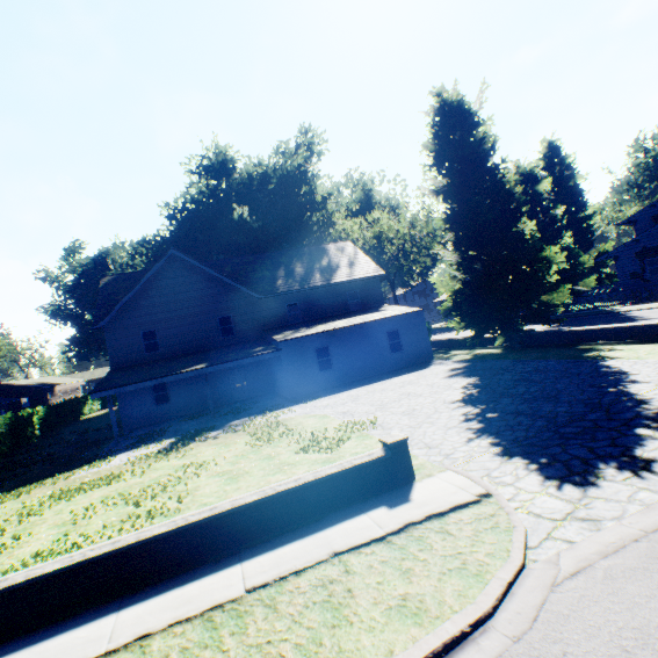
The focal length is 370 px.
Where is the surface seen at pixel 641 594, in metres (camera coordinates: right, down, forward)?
(3.23, 2.75, 4.05)

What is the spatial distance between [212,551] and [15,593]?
2799mm

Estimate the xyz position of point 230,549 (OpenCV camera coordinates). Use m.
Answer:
(-1.70, 3.77, 6.47)

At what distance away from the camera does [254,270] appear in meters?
29.8

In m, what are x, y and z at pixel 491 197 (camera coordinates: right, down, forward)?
(8.76, -7.13, 20.10)

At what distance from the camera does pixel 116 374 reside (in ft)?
72.3

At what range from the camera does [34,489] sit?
13.8 meters

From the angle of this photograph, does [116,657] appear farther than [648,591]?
Yes

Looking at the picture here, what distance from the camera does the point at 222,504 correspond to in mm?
6581

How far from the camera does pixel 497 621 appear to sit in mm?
4085

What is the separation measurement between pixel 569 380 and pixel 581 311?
87.2 feet

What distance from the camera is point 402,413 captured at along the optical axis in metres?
13.2

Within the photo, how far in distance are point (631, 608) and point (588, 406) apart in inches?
281

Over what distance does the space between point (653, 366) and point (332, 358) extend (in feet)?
49.0

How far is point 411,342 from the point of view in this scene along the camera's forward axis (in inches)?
984

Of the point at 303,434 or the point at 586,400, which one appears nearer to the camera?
the point at 586,400

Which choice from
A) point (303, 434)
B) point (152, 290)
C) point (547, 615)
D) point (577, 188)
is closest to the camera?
point (547, 615)

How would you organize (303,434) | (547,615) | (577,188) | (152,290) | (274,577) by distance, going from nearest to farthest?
(547,615), (274,577), (303,434), (152,290), (577,188)

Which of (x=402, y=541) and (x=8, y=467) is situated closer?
(x=402, y=541)

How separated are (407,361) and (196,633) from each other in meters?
21.3

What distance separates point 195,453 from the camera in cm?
1401

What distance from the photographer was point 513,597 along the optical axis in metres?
4.35

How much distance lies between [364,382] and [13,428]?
24.4m
